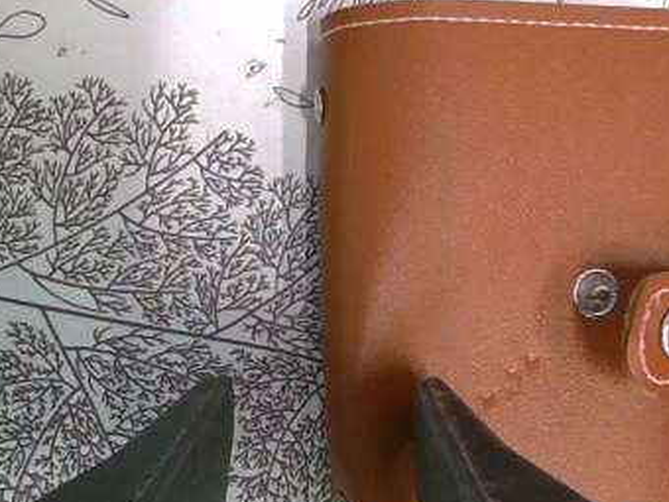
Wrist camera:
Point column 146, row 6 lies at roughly 15cm from the camera.
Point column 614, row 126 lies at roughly 16cm from the camera.
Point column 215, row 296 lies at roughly 15cm from the camera.
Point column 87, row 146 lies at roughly 15cm from the camera.
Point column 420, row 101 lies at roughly 15cm from the camera.
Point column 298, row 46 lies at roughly 16cm from the camera.
